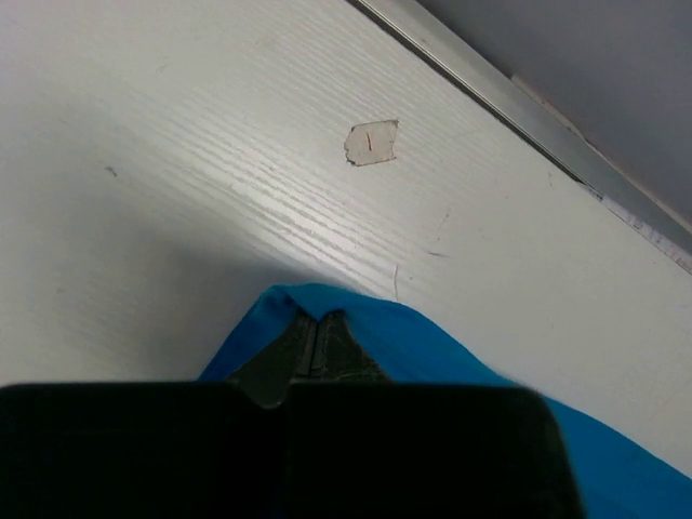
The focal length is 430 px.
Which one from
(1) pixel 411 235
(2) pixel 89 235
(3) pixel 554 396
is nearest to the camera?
(2) pixel 89 235

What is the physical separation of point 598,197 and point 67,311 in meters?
0.30

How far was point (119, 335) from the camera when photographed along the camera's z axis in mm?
195

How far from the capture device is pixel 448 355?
23.2 cm

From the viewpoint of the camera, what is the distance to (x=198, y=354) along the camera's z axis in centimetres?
20.5

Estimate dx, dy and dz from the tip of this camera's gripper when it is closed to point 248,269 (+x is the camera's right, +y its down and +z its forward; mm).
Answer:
(-38, -14, 58)

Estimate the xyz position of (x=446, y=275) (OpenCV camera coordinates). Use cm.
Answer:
(6.0, 0.6, 23.5)

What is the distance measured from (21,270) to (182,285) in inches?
2.64

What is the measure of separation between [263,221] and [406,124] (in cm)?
8.9

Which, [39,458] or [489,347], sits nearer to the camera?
[39,458]

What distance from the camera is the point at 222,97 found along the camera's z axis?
0.644ft

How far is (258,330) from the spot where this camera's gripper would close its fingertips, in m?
0.07

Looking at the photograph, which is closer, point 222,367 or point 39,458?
point 39,458

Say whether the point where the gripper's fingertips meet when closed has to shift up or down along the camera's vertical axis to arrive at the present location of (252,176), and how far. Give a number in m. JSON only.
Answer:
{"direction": "up", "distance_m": 0.058}

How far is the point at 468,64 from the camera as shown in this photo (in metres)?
0.23

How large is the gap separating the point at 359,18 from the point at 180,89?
9.4 centimetres

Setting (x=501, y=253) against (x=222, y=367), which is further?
(x=501, y=253)

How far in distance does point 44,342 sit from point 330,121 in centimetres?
16.7

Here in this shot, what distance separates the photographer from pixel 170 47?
0.618ft

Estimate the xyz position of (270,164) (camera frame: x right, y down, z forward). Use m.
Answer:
(-0.032, -0.048, 0.205)

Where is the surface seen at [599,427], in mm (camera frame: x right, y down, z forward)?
(171, 107, 274)

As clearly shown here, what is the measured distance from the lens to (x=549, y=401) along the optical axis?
0.26 metres

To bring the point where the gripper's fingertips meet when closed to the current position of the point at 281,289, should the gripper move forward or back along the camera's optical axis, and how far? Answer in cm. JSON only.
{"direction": "forward", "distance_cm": 5.9}

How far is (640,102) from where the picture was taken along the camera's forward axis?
21.6 centimetres

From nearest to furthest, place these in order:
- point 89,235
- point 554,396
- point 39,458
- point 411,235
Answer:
point 39,458
point 89,235
point 411,235
point 554,396

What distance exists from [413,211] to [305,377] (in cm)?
15.9

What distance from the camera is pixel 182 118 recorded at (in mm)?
193
